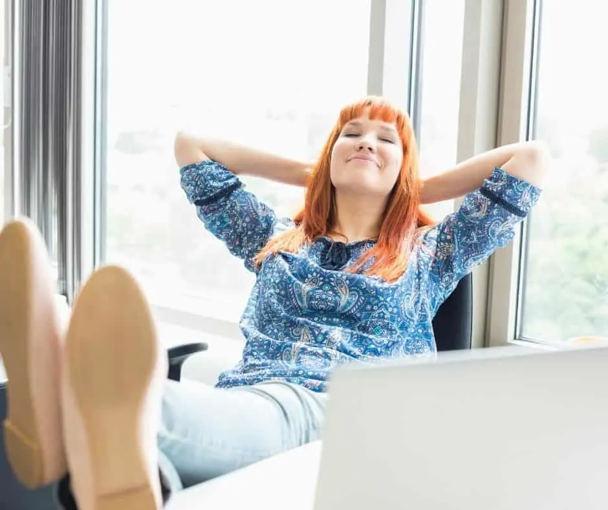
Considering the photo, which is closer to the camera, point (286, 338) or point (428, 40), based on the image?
point (286, 338)

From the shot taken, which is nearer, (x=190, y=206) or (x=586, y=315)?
(x=586, y=315)

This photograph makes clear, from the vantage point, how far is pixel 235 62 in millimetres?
2623

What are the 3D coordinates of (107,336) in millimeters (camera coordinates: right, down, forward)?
(-213, 88, 800)

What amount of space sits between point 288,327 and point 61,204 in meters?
1.86

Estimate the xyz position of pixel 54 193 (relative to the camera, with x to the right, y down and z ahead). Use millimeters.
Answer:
(-1068, -265, 3152)

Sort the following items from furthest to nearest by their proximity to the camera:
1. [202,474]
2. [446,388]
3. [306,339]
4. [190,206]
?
1. [190,206]
2. [306,339]
3. [202,474]
4. [446,388]

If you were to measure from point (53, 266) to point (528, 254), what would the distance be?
2.04 metres

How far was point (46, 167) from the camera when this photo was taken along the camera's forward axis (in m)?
3.13

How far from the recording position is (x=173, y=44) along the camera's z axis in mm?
2830

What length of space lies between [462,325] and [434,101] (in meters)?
0.74

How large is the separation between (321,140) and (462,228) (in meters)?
0.87

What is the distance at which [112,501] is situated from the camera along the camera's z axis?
31.2 inches

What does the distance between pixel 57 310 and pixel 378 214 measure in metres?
0.95

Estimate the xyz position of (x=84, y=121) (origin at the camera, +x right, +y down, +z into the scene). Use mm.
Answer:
(-925, -560, 3100)

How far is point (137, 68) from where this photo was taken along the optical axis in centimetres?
301

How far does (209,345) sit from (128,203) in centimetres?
88

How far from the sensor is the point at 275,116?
2.53 meters

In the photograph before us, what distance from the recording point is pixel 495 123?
1938mm

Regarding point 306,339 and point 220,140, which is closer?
point 306,339

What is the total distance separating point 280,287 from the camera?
1617 mm

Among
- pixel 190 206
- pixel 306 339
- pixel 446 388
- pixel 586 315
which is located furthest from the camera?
pixel 190 206

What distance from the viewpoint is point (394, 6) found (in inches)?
81.9
